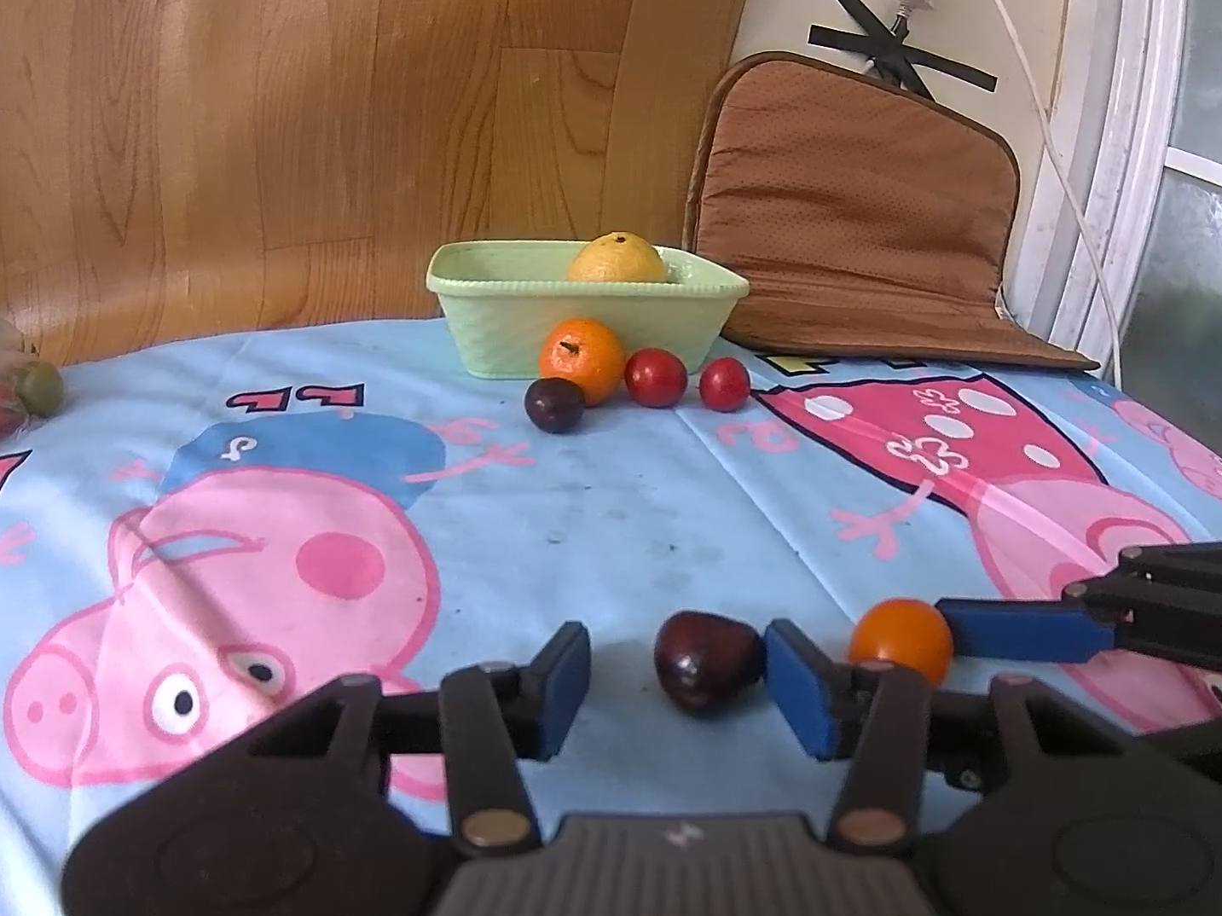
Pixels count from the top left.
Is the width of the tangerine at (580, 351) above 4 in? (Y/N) N
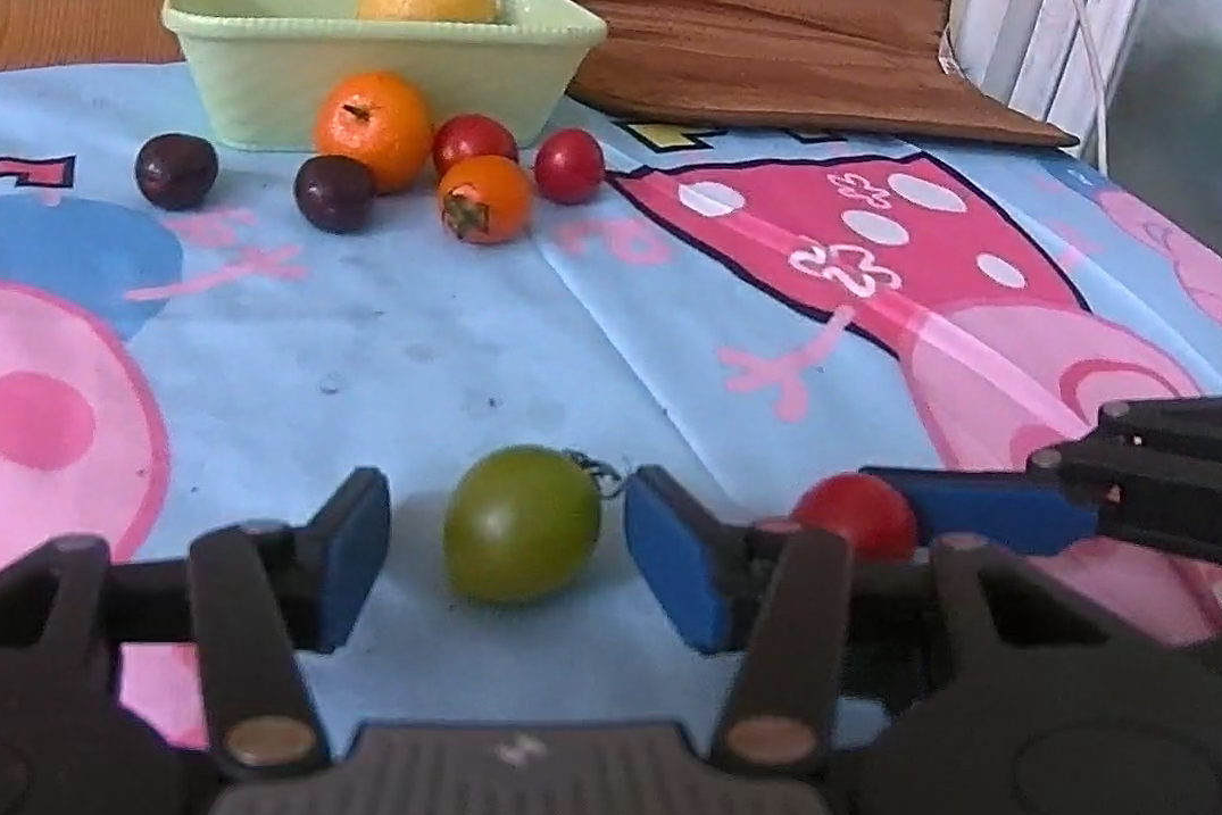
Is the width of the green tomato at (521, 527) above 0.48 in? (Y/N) Y
